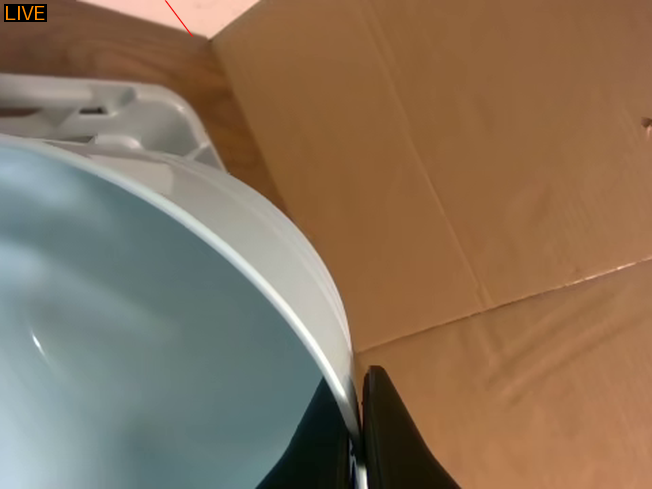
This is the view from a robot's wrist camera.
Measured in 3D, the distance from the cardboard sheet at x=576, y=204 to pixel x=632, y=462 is 276 mm.
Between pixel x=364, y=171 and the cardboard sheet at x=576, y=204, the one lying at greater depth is pixel x=364, y=171.
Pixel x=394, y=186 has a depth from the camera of 469 mm.
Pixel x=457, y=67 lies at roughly 414 mm from the camera.
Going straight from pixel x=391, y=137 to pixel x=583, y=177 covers 188 mm.
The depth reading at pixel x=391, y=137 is 458 mm.
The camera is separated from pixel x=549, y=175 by 401 mm.
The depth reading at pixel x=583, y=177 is 389 mm.
